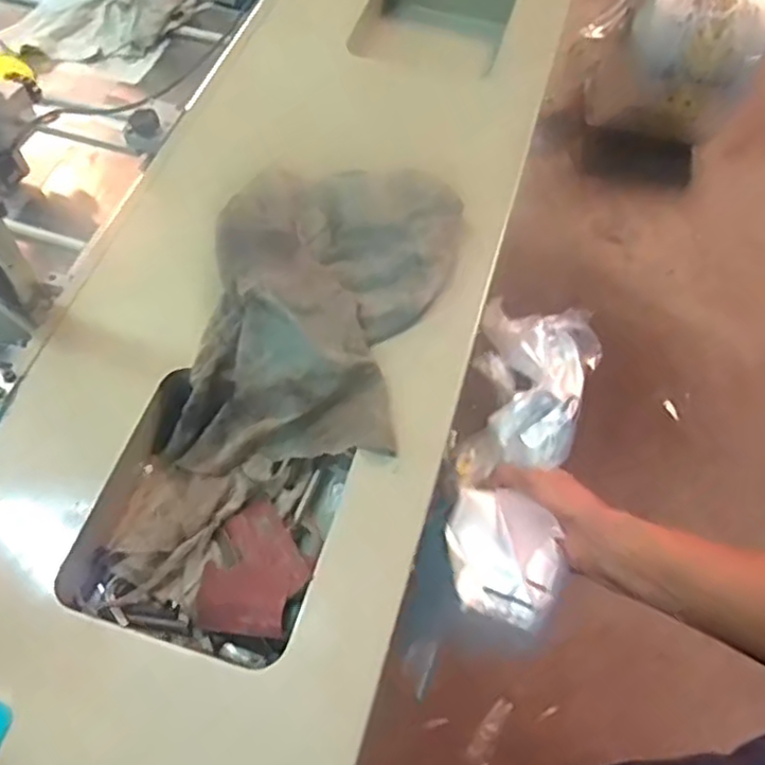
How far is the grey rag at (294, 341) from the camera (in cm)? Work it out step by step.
Edge pixels: (284, 174), (284, 460)
Actual size ≈ 23.5 cm
Size in the image = 460 - 174 = 286 px
Focal length ≈ 700 px
Depth = focal length * actual size / size in the image = 700 * 23.5 / 286 = 57.5 cm
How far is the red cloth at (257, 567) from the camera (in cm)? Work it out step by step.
Edge pixels: (268, 500), (211, 631)
Actual size ≈ 9.9 cm
Size in the image = sqrt((268 - 211)^2 + (631 - 500)^2) = 143 px
Depth = focal length * actual size / size in the image = 700 * 9.9 / 143 = 48.5 cm
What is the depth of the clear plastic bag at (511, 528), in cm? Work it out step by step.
Edge pixels: (569, 309), (517, 628)
Actual size ≈ 27.1 cm
Size in the image = sqrt((569 - 517)^2 + (628 - 309)^2) = 323 px
Depth = focal length * actual size / size in the image = 700 * 27.1 / 323 = 58.7 cm
